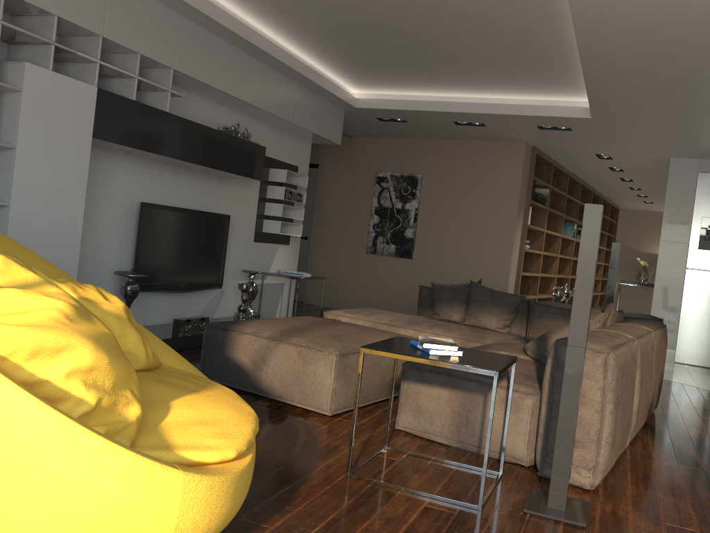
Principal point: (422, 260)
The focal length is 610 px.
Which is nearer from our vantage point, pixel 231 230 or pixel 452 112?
pixel 231 230

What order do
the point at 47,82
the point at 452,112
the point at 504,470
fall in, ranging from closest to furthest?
1. the point at 504,470
2. the point at 47,82
3. the point at 452,112

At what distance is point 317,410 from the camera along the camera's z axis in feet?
11.2

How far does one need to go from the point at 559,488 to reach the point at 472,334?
7.35 ft

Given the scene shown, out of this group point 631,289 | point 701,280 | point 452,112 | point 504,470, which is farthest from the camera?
point 631,289

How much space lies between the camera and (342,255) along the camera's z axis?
29.1 feet

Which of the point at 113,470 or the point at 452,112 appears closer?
the point at 113,470

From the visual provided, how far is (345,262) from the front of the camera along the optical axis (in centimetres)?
884

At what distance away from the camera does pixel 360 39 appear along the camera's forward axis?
5.10 meters

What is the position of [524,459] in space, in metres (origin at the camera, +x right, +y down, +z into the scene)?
(0.49, 0.96, 2.94)

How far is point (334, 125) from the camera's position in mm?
6897

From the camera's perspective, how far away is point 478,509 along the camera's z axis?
243cm

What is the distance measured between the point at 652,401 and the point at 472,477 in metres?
1.87

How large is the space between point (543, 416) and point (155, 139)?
3309 millimetres

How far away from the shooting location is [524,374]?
3.19 metres

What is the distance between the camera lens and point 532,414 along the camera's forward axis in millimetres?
2933

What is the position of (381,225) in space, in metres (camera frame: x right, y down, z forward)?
(-0.57, -0.49, 8.55)

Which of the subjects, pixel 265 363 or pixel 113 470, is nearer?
pixel 113 470

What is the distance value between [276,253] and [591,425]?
4728 millimetres

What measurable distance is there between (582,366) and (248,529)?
138 centimetres

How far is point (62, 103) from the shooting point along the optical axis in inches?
143

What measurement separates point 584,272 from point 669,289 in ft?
18.3

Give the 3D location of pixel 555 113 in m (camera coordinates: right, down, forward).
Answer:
(1.35, -1.49, 6.17)
